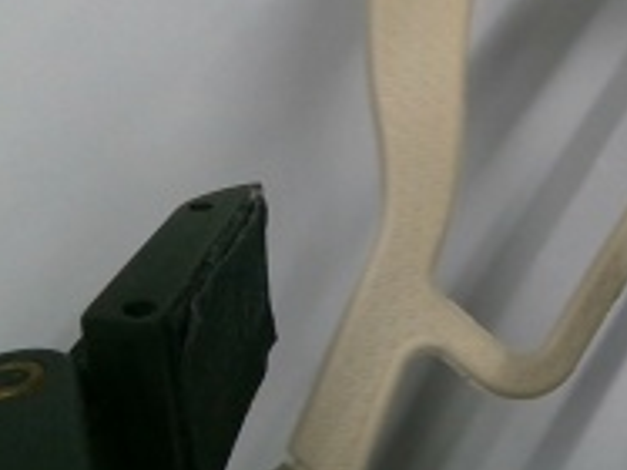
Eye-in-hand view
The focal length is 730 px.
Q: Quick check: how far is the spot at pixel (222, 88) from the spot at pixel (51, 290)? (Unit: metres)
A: It comes to 0.049 m.
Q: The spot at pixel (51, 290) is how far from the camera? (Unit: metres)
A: It's roughly 0.135 m from the lens.
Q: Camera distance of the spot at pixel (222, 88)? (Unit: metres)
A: Depth: 0.149 m.
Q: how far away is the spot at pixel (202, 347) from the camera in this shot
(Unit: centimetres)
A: Roughly 8.2 cm from the viewpoint.
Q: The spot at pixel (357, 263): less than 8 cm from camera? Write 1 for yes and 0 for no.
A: 0
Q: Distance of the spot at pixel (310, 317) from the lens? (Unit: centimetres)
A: I'd estimate 13.5 cm.
